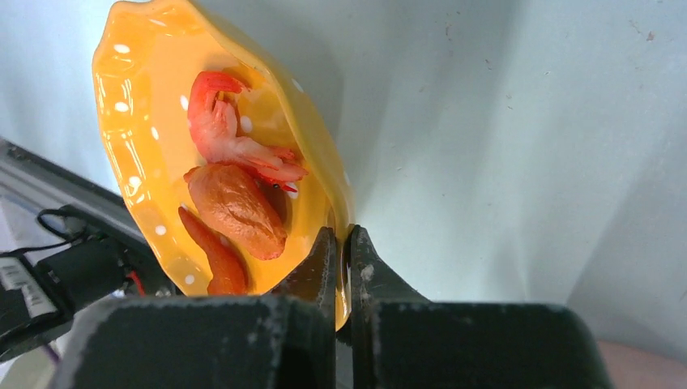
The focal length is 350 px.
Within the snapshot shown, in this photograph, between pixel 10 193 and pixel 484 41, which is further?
pixel 10 193

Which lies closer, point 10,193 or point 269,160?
point 269,160

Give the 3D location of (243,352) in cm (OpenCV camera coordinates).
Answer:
(-0.9, 1.4, 3.2)

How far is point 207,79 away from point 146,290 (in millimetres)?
301

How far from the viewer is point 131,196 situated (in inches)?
9.18

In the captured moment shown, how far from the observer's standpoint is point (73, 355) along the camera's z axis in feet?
0.108

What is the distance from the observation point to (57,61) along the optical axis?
326mm

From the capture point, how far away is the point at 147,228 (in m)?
0.235

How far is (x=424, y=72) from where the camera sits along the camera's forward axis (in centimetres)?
16.8

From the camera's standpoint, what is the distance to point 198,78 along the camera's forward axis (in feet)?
0.531

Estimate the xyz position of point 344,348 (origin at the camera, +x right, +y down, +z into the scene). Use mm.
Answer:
(0, 30, 68)

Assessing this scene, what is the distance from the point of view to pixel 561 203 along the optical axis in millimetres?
159

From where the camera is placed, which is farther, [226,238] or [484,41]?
[226,238]

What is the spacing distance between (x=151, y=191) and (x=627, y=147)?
0.264 meters

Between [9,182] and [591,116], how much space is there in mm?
674

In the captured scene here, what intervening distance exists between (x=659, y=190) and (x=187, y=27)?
0.215 m

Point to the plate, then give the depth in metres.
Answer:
(162, 121), 0.208 metres

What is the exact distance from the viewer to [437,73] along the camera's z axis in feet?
0.543
